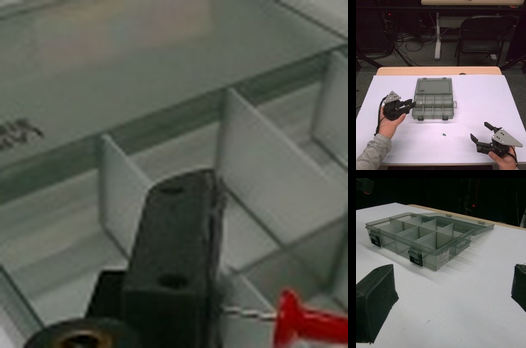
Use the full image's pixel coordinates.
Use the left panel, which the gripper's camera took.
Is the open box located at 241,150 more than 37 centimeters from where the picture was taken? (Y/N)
N
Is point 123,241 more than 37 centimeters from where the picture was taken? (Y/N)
N
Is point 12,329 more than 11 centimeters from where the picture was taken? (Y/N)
Y
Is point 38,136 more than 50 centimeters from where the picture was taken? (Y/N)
N
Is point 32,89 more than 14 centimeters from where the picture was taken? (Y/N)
Y
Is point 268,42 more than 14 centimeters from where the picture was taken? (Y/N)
Y
